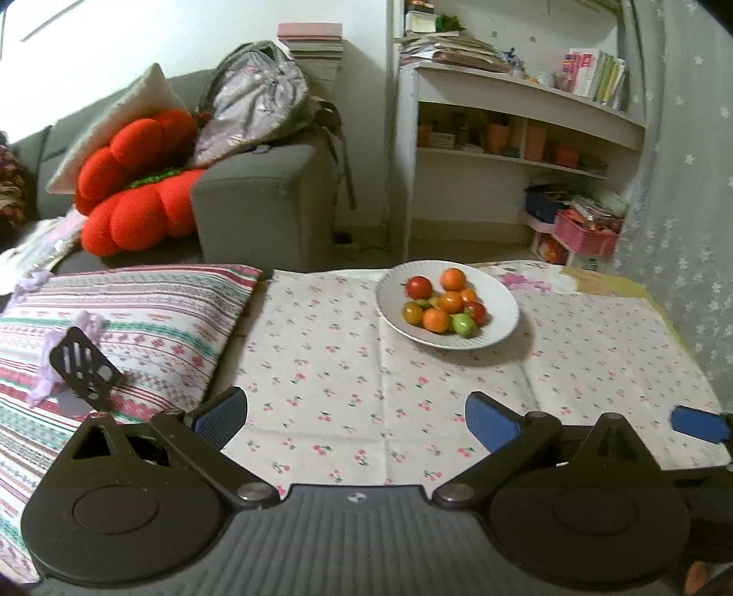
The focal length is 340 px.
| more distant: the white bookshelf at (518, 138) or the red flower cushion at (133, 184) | the white bookshelf |
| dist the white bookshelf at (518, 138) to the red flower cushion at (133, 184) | 128.4 cm |
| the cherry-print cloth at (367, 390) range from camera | 39.9 cm |
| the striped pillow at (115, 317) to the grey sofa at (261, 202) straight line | 28.5 cm |
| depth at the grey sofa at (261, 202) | 50.5 cm |
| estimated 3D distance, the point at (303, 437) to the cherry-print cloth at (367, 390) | 9.6 cm |
